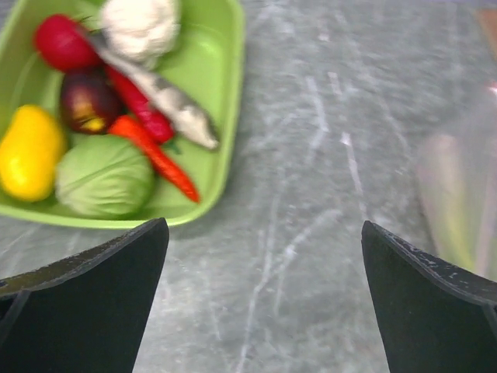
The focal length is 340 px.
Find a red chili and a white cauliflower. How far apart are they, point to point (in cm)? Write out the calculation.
Red chili: pixel (156, 123), depth ≈ 43.1 cm
White cauliflower: pixel (140, 22), depth ≈ 42.8 cm
Difference across the image ≈ 13.1 cm
Depth difference = 43.1 - 42.8 = 0.3 cm
Distance = sqrt(difference across the image^2 + depth difference^2) = sqrt(13.1^2 + 0.3^2) = 13.1 cm
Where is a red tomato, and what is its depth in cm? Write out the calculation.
Position in the image: (67, 52)
Edge pixels: (42, 58), (81, 37)
Apparent size = sqrt((81 - 42)^2 + (58 - 37)^2) = 44 px
Actual size ≈ 5.6 cm
Distance = focal length * actual size / apparent size = 340 * 5.6 / 44 = 43.3 cm
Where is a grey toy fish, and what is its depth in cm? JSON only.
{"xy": [170, 100], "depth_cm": 41.8}
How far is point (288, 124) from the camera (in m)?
0.50
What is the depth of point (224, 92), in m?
0.49
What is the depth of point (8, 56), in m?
0.40
